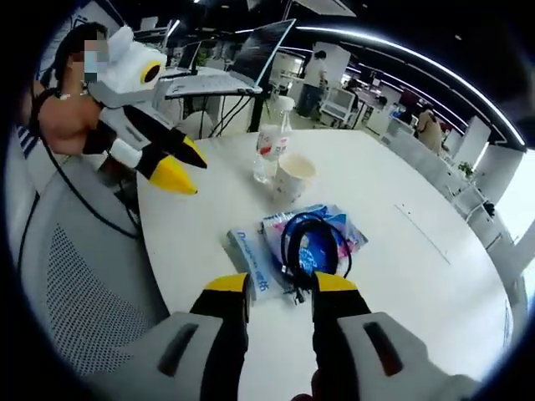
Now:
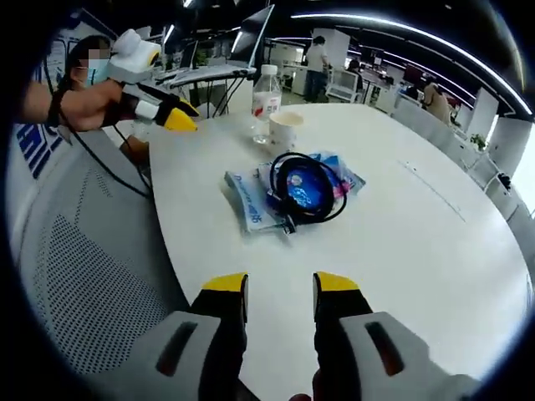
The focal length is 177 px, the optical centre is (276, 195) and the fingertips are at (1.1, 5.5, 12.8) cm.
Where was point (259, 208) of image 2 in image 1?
[265, 272]
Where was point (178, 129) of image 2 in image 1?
[169, 190]
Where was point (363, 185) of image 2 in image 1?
[365, 242]
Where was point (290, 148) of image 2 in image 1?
[296, 199]
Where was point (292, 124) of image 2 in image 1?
[302, 176]
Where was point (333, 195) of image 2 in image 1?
[338, 256]
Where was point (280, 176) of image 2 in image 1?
[291, 245]
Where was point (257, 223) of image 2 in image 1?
[264, 291]
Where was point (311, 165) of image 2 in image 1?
[321, 229]
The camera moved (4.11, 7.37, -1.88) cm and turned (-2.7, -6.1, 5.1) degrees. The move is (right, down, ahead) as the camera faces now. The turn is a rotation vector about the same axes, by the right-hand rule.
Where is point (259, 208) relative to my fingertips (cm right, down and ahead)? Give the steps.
Match in image 1: (265, 272)
Lens distortion: too large to triangulate
Depth ≈ 23.6 cm
Right of the camera = (x - centre x) × depth / focal length = (259 - 276) × 23.6 / 177 = -2.3 cm
Down from the camera = (y - centre y) × depth / focal length = (208 - 195) × 23.6 / 177 = 1.7 cm
From the fingertips = (right, down, depth) - fingertips = (-2.3, 1.7, 23.6) - (1.1, 5.5, 12.8) = (-3.4, -3.8, 10.8) cm
Would closing now pinch that exact spot? no
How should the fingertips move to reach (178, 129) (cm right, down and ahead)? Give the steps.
Match in image 1: (169, 190)
Lens distortion: too large to triangulate
Depth ≈ 20.5 cm
Right of the camera ≈ -13.5 cm
Down from the camera ≈ -9.1 cm
From the fingertips = (right, down, depth) - fingertips = (-13.5, -9.1, 20.5) - (1.1, 5.5, 12.8) = (-14.6, -14.6, 7.7) cm
Would closing now pinch that exact spot? no
